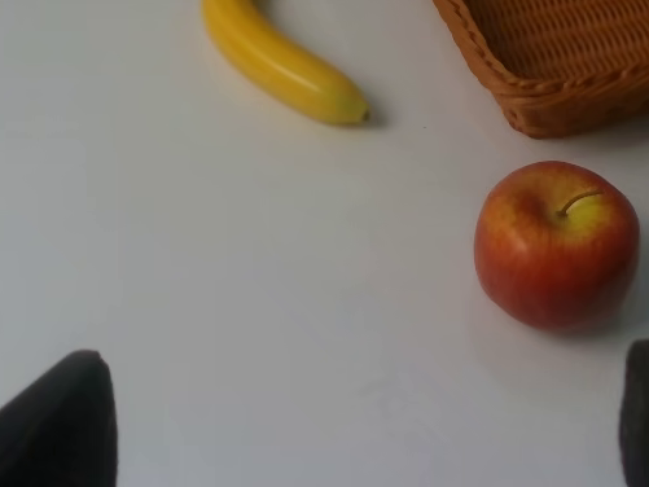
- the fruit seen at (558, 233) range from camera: 0.35 m
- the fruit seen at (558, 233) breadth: 0.07 m
